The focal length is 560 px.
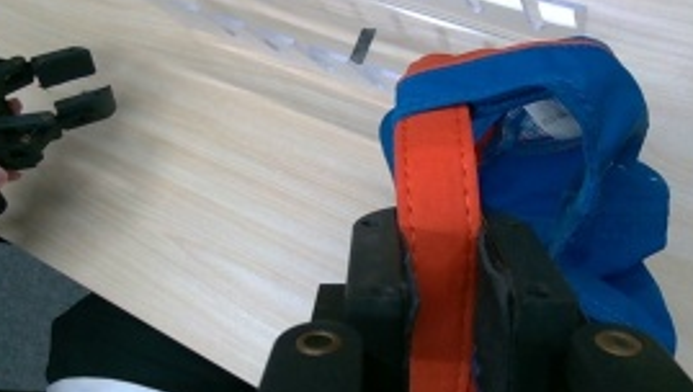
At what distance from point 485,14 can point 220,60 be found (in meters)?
0.208

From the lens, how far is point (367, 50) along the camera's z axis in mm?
394

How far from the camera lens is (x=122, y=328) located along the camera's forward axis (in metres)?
0.525

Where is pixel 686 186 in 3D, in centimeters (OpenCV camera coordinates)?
(19.6, -0.5, 30.8)

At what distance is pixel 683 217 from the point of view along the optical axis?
1.003 feet

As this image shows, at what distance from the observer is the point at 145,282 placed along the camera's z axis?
0.442 meters

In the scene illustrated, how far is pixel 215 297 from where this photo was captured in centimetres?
41.7

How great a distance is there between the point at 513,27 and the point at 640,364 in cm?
31.4

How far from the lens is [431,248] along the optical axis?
0.101 meters

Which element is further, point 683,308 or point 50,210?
point 50,210

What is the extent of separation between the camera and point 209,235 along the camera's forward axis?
0.425m

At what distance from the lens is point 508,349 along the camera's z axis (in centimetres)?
7.4

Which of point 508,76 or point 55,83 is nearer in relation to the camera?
point 508,76

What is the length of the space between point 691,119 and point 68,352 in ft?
1.831

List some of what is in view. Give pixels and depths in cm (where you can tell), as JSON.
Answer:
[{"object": "blue cap", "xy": [562, 168]}, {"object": "orange strap", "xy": [436, 186], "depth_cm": 10.5}]

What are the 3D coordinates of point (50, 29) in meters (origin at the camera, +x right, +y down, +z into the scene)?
(-0.258, -0.145, 0.515)

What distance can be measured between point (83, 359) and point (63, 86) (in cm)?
24.9

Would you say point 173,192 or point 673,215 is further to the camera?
point 173,192
